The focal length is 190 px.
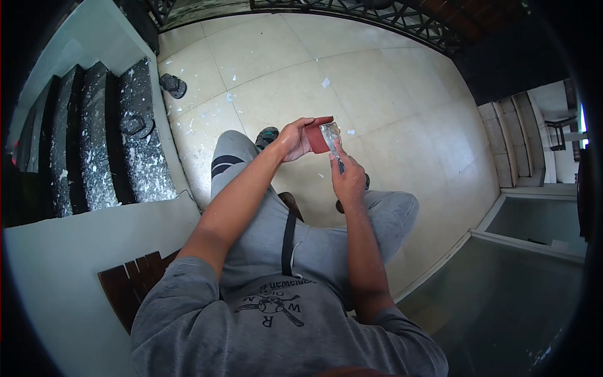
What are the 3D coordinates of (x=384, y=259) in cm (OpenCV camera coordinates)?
(24.6, 18.9, 48.8)

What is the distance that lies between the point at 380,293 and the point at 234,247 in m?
0.369

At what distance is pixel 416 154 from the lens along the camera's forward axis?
117.8 centimetres

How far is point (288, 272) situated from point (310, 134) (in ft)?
1.182

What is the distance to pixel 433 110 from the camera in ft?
3.958

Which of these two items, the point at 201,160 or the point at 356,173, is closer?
the point at 356,173

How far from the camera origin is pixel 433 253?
1165 mm

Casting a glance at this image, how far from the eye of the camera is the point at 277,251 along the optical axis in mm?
466

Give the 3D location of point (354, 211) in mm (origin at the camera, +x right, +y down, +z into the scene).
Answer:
(135, 43, 454)

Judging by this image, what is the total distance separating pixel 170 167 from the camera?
82.9 centimetres

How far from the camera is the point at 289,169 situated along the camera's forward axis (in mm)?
1082

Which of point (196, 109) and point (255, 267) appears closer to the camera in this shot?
point (255, 267)

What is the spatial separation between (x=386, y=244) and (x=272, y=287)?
323mm

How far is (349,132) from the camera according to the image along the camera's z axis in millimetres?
1088

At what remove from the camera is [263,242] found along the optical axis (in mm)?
463

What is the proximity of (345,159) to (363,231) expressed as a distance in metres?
0.182

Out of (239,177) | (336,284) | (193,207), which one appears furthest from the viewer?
(193,207)

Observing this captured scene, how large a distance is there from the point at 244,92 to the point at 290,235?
944 mm

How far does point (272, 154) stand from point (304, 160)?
2.161ft

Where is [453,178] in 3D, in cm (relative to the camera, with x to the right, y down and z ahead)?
(127.7, -12.1, 121.6)

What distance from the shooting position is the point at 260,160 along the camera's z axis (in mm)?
441

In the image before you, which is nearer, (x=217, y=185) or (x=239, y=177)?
(x=239, y=177)

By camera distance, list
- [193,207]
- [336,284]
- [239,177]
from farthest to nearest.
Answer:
[193,207], [336,284], [239,177]
